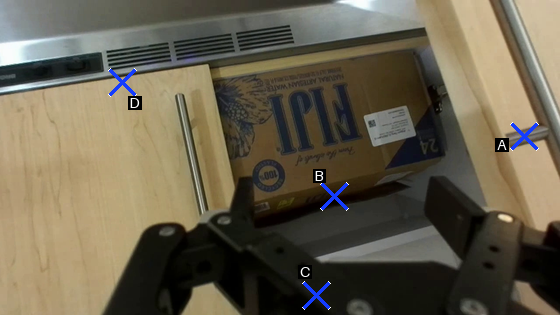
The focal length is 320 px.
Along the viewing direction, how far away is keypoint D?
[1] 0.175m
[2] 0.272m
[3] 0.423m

3

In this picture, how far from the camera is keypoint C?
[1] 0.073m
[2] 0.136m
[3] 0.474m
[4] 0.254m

1

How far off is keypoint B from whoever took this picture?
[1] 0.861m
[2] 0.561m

2

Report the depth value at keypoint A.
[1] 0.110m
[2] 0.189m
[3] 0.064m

2

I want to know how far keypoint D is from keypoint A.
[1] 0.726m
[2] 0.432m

2

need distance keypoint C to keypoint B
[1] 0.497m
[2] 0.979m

1

